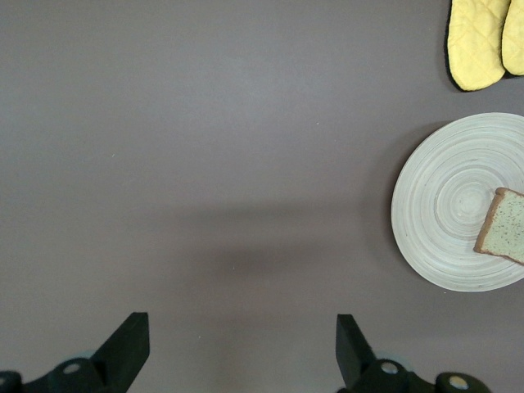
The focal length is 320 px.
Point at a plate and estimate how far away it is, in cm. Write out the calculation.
Position in the image: (452, 175)
Opposite edges: (457, 120), (457, 290)
Size in the image = 290 - 120 = 170 px
Physical size ≈ 28.6 cm
Distance from the camera = focal length * physical size / size in the image = 320 * 28.6 / 170 = 53.8 cm
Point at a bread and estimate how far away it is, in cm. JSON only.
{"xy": [501, 237], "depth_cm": 53.6}
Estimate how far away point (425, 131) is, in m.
0.525
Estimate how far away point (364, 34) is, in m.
0.496
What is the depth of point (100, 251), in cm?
55.8
